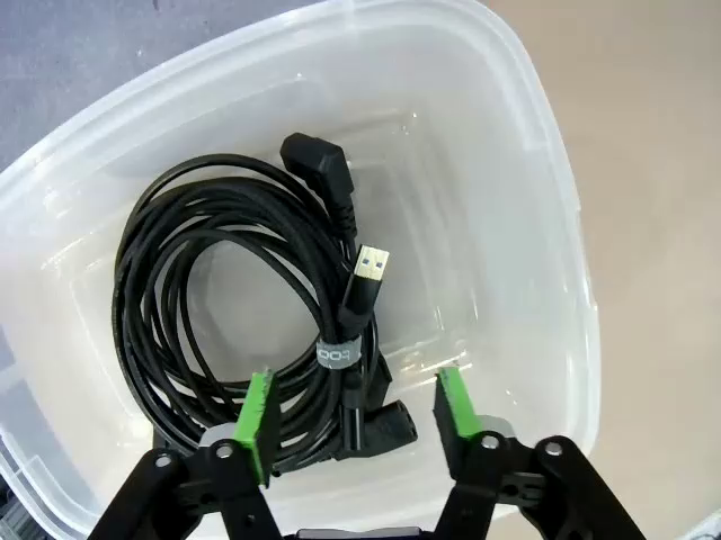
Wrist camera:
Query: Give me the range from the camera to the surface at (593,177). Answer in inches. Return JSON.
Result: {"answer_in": 8.9}
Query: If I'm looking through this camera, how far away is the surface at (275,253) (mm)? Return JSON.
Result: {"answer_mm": 207}
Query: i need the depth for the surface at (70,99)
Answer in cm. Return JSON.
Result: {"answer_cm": 22.3}
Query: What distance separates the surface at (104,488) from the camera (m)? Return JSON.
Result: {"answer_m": 0.224}
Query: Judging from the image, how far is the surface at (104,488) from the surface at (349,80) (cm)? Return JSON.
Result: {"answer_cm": 30.5}
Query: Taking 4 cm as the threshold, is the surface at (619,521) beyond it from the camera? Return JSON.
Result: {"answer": true}
